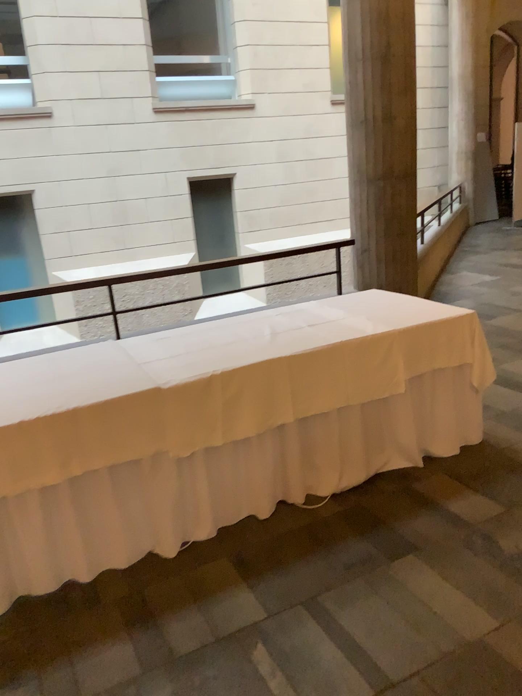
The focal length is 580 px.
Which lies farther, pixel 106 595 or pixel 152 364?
pixel 152 364

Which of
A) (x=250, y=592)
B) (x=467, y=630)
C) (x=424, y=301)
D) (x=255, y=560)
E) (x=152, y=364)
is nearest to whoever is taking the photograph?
(x=467, y=630)

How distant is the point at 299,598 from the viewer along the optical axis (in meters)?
2.12

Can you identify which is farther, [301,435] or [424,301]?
[424,301]

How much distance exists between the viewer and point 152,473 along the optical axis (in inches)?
93.9

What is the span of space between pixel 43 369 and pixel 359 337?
57.4 inches

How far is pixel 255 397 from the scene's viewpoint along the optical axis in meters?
2.51

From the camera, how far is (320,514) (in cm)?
263

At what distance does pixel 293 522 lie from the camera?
2580mm

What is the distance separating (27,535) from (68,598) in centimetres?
30

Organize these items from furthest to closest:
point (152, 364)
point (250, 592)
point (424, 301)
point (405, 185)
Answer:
1. point (405, 185)
2. point (424, 301)
3. point (152, 364)
4. point (250, 592)

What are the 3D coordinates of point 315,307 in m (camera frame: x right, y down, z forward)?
(0.33, -0.20, 3.40)

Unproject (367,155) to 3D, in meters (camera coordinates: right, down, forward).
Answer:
(0.83, -1.43, 4.45)

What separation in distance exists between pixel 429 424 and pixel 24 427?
196cm

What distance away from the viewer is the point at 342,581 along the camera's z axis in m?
2.18

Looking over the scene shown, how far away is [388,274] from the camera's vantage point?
181 inches

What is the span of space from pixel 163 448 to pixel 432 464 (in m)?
1.45

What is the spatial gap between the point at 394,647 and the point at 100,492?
1215mm

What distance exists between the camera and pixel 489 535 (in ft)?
7.75

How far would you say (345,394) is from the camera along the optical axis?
2703mm

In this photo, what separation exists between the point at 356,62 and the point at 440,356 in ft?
8.27

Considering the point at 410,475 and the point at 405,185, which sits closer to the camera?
the point at 410,475

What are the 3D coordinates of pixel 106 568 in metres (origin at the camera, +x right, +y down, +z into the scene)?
(-0.63, 0.94, 2.37)
